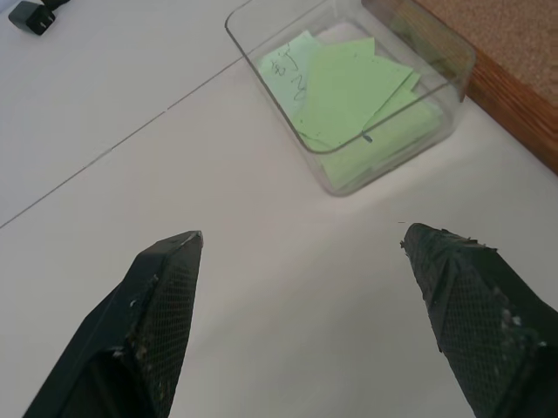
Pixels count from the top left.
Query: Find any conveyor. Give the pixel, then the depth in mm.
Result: I don't see any conveyor in this image.
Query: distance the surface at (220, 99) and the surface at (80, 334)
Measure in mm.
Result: Roughly 241 mm in a straight line.
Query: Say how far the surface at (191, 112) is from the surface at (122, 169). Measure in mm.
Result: Straight line: 73 mm.
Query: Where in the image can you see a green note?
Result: (349, 83)
